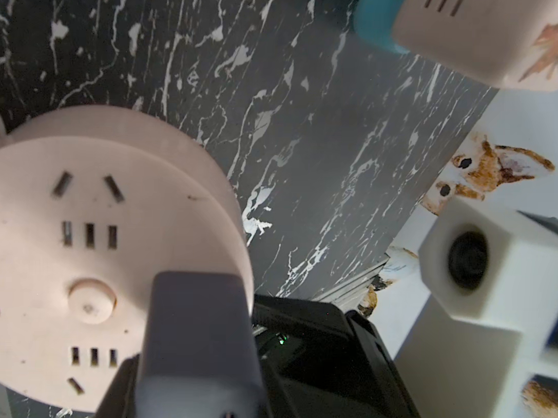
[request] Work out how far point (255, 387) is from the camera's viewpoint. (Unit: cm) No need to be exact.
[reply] 7 centimetres
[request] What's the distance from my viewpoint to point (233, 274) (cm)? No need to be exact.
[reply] 10 centimetres
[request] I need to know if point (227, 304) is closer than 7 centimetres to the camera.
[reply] nope
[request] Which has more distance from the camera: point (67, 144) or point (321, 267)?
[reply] point (321, 267)
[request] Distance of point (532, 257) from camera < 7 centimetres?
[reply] nope
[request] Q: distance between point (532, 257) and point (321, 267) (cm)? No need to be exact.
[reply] 31 centimetres
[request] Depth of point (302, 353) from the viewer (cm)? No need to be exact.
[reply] 16 centimetres
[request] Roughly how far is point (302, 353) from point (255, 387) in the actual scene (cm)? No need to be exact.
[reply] 9 centimetres
